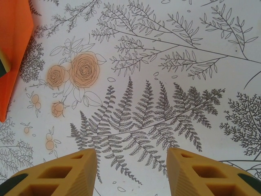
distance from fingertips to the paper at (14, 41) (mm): 221
